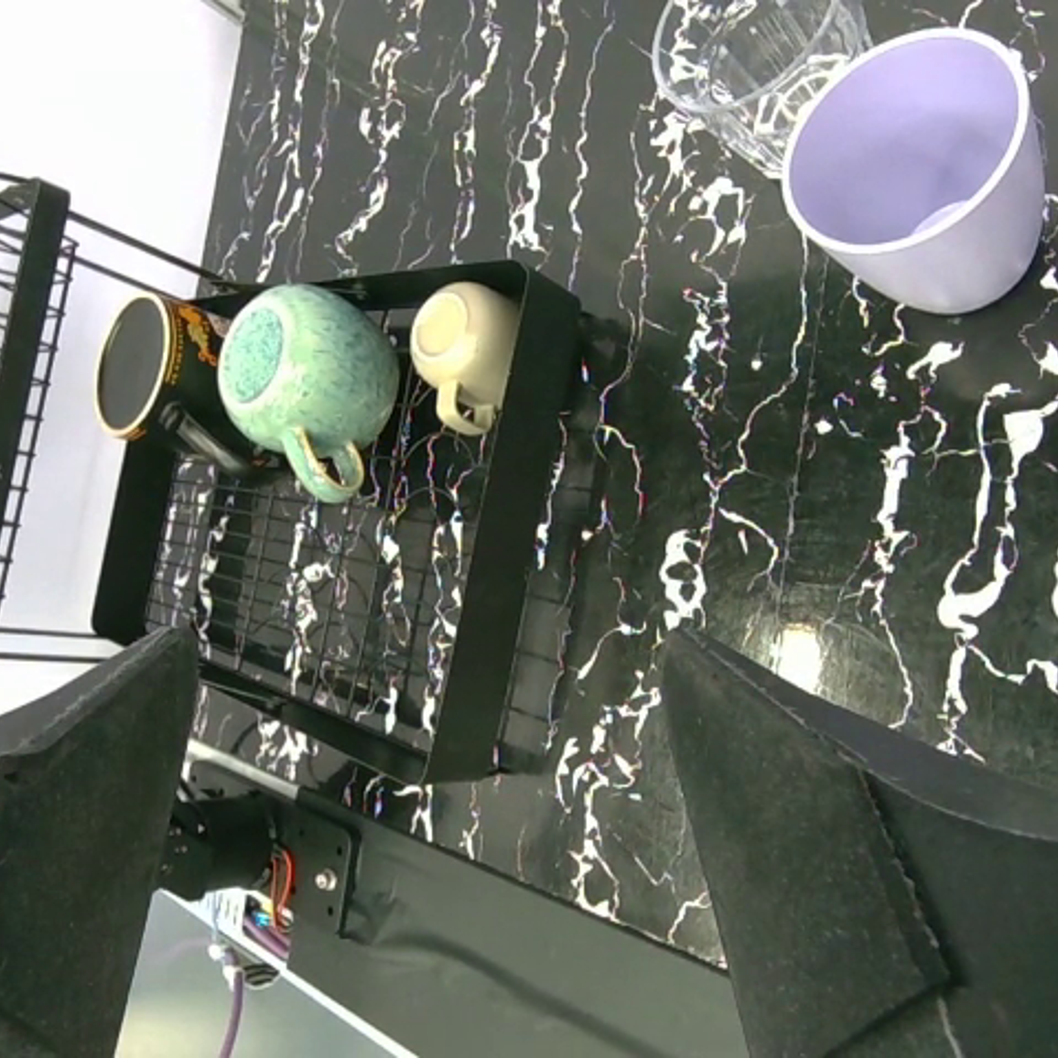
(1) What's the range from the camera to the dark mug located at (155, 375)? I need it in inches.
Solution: 22.1 in.
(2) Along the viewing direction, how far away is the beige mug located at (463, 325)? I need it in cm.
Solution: 46.2 cm.
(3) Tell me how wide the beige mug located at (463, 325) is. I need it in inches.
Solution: 2.2 in.
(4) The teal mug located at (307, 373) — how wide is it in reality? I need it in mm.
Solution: 116 mm.
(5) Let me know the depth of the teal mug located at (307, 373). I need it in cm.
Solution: 51.4 cm.
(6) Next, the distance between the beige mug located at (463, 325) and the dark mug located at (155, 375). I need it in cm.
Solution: 22.2 cm.
